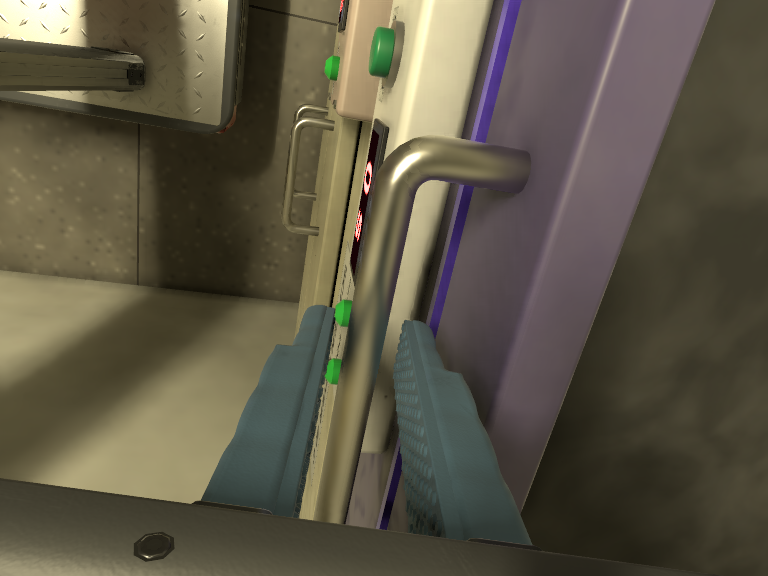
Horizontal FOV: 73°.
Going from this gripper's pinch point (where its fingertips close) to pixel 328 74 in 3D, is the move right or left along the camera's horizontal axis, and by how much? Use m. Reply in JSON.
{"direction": "left", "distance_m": 0.031}

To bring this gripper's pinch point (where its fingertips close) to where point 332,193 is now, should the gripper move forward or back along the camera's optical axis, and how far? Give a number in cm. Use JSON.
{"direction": "forward", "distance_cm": 25.9}

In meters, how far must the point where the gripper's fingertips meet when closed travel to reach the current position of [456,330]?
0.037

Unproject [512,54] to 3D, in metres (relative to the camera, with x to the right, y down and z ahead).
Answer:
(0.046, -0.084, 0.188)

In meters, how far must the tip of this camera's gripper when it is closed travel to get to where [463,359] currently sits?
0.039

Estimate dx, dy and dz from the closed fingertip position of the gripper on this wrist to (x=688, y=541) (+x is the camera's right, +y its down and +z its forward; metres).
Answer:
(0.135, 0.085, 0.011)

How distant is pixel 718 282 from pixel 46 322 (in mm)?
1076

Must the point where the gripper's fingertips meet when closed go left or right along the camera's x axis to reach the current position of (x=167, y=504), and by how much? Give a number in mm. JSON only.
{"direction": "left", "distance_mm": 22}

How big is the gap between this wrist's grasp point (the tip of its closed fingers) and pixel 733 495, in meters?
0.161

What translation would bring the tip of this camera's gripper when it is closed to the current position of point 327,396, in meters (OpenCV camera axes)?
(-0.042, 0.073, 0.246)

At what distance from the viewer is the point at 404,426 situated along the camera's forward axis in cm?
15.6

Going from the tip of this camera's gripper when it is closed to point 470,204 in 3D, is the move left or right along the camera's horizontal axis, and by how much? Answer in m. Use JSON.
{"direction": "right", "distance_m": 0.043}

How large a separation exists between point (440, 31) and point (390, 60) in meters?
0.037

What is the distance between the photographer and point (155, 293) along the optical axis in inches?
44.88

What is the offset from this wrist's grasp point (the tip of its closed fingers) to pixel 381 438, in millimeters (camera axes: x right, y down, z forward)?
(6, 63, 83)

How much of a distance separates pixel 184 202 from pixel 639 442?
107.3 cm

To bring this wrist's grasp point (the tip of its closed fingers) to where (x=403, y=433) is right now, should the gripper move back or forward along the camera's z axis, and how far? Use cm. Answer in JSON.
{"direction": "back", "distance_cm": 5.3}

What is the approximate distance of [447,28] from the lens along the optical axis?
21.0cm

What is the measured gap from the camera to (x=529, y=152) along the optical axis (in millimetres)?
165

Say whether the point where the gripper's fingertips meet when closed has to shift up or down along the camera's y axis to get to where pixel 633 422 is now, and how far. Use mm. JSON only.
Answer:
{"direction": "down", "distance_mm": 27}
